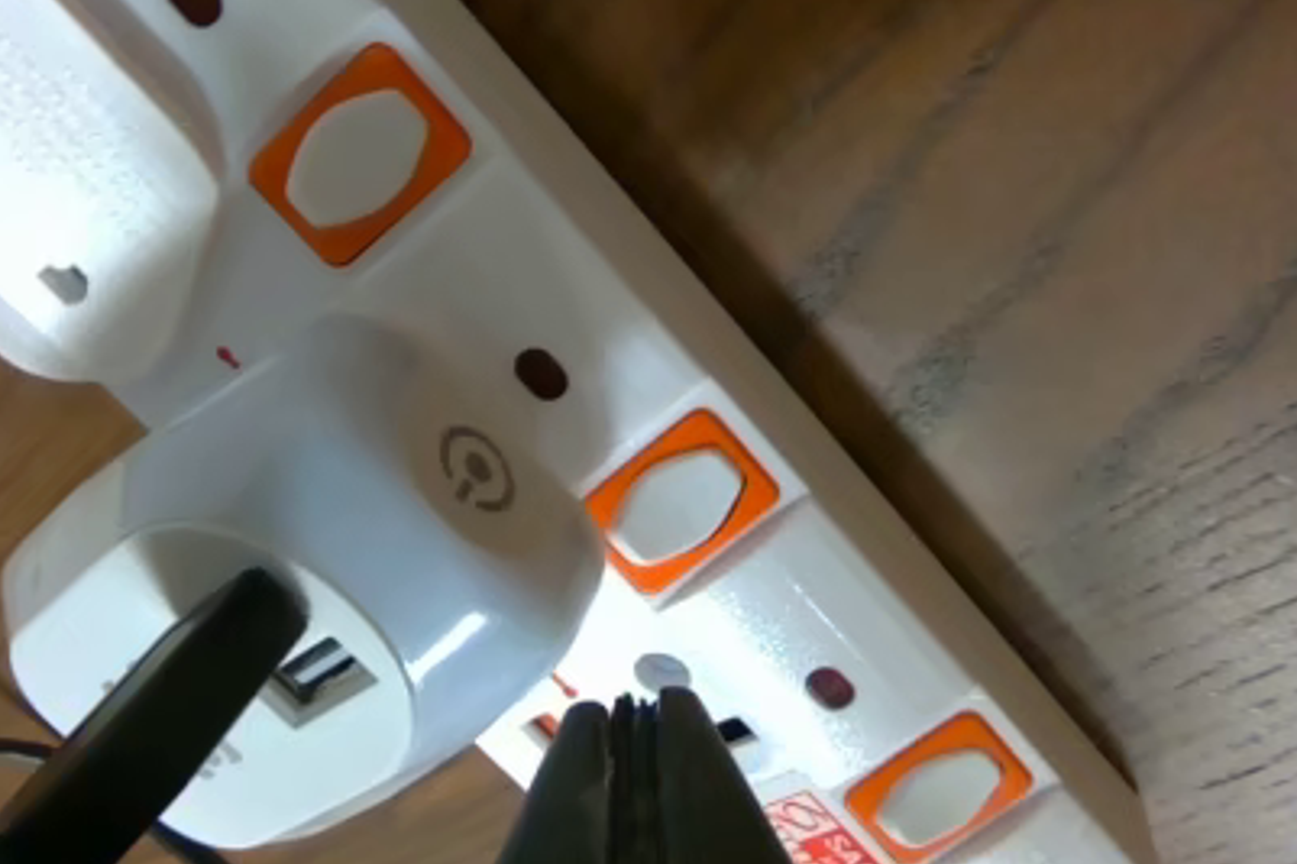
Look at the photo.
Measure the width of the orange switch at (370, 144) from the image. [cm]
1.6
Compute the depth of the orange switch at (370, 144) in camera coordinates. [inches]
4.5
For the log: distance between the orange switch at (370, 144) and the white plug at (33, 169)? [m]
0.041
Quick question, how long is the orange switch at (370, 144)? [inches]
0.9
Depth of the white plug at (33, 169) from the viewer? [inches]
4.7
